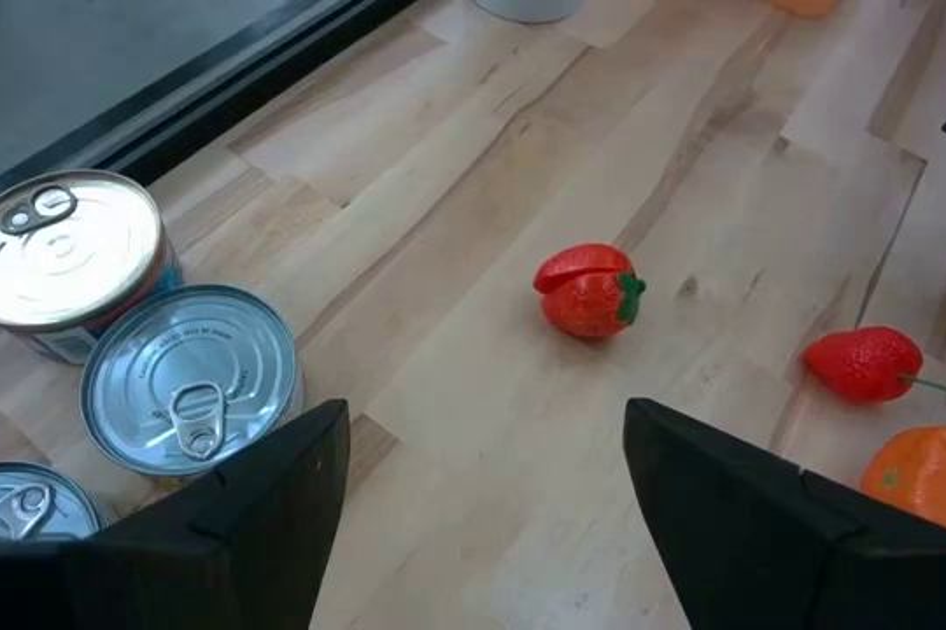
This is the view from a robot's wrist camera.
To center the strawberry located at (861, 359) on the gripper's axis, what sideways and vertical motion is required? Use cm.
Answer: right by 18.4 cm, down by 5.0 cm
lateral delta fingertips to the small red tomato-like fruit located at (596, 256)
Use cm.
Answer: right by 6.3 cm
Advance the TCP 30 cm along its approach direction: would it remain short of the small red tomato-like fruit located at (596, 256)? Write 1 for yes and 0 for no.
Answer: 0
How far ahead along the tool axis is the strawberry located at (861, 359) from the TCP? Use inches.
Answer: 5.6 in
